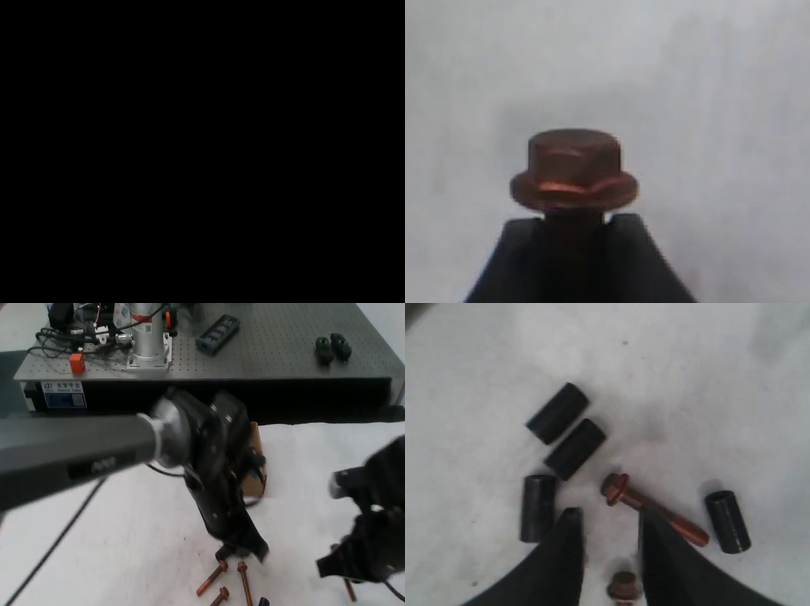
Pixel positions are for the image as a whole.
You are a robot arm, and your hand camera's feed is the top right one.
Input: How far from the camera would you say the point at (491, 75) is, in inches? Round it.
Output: 8
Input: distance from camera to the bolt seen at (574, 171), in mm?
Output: 104
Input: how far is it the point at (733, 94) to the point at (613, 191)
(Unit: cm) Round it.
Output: 10
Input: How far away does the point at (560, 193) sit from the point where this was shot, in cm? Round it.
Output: 10
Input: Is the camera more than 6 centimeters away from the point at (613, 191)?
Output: Yes
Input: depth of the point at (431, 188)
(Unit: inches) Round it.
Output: 8
